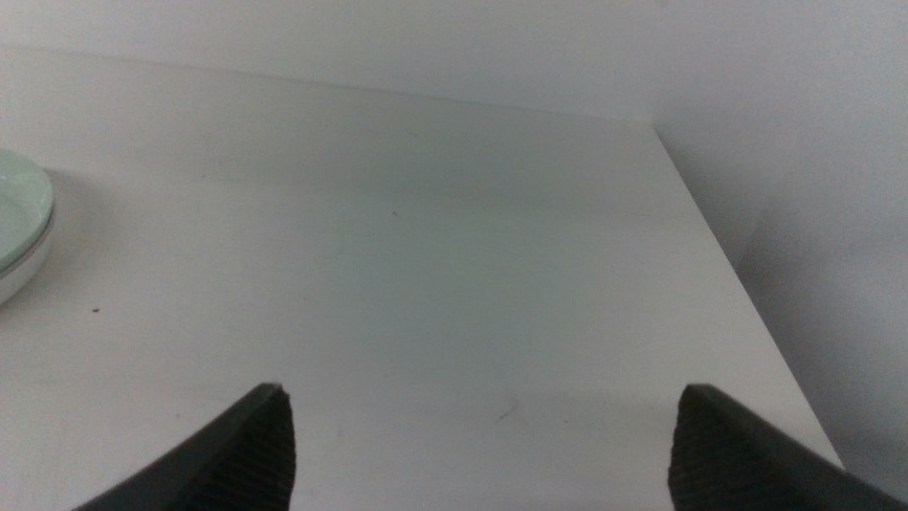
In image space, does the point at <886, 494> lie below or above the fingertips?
Below
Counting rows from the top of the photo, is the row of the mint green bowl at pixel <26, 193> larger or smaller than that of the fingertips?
Smaller
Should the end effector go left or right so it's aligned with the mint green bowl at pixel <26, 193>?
Left
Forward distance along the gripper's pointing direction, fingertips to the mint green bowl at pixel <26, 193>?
11.0 in
